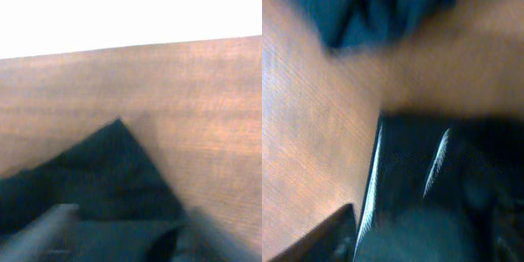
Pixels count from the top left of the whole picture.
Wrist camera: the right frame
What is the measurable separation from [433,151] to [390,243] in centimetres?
6.1

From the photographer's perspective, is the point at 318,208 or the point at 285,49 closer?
the point at 285,49

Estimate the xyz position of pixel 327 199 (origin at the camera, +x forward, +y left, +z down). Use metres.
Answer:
(0.176, 0.046, 0.049)

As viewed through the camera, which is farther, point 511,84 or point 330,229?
point 511,84

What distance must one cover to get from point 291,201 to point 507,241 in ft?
0.50

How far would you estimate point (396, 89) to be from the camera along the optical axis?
0.490 ft

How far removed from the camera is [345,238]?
84mm

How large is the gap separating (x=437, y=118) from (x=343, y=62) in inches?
2.63

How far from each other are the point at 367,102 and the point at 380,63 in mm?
26

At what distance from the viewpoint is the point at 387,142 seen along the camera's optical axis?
0.465 feet

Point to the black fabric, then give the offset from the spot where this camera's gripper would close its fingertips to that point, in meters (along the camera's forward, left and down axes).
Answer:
(520, 167), offset (0.040, -0.065, -0.012)

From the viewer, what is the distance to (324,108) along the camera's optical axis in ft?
0.52

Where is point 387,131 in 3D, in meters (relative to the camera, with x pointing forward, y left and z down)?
(0.143, 0.003, 0.001)

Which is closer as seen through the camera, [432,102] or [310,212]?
[432,102]

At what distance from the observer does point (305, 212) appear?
0.18 m

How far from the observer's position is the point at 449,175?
0.14 metres

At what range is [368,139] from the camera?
160 mm

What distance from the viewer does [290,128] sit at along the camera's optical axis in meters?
0.16
